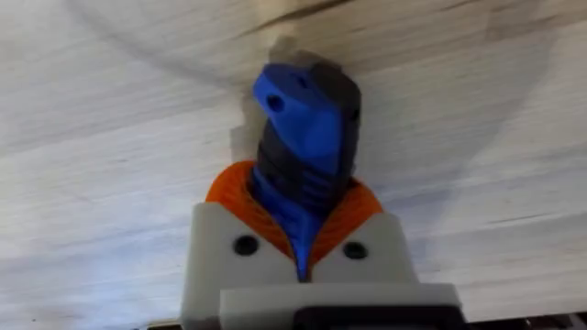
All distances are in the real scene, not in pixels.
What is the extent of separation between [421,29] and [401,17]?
0.036 feet

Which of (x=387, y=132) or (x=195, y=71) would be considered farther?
(x=387, y=132)

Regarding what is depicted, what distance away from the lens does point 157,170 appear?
199 mm

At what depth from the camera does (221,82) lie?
0.158 m

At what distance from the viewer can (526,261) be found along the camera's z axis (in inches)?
10.64

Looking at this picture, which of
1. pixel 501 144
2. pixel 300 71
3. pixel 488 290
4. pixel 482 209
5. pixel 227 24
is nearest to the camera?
pixel 227 24

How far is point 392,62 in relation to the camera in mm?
152

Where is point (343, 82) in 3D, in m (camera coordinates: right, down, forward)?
(0.022, -0.038, 0.163)

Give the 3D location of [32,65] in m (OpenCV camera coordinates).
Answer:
(-0.120, -0.043, 0.151)

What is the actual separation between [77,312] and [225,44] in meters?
0.330

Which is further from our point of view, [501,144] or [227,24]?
[501,144]

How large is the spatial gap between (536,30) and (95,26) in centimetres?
18.5

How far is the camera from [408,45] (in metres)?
0.147

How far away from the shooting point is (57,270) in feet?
0.908

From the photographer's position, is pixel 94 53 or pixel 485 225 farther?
pixel 485 225

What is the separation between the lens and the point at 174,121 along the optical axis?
174mm

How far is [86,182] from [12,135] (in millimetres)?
44

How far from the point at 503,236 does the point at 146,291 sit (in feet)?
0.982

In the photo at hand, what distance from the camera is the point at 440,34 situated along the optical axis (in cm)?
14.3

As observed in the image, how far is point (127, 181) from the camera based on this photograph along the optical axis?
20.4cm

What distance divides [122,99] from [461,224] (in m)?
0.227

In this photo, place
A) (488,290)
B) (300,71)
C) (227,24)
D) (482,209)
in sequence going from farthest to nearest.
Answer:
(488,290), (482,209), (300,71), (227,24)

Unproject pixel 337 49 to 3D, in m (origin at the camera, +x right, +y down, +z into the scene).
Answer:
(0.017, -0.049, 0.148)
